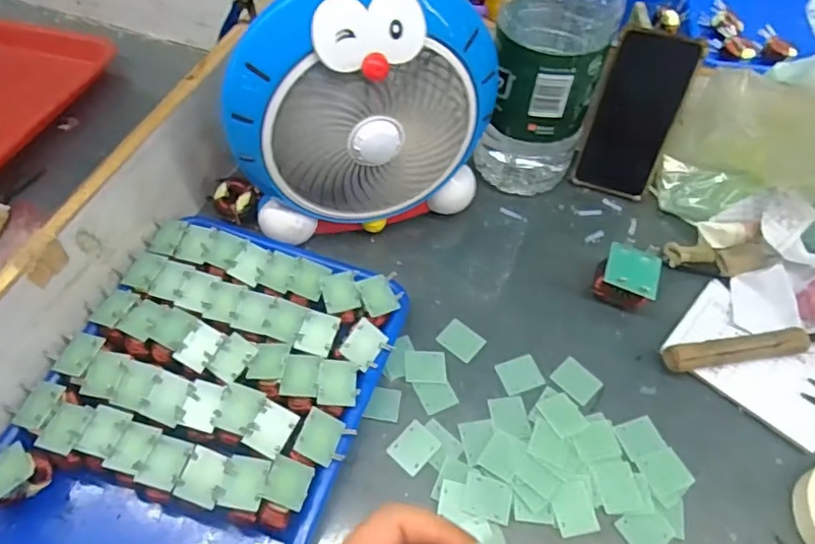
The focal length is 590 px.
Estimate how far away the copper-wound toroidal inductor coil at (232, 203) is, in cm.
60.5
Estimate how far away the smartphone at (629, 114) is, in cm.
59.9
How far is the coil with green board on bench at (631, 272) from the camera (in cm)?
54.5
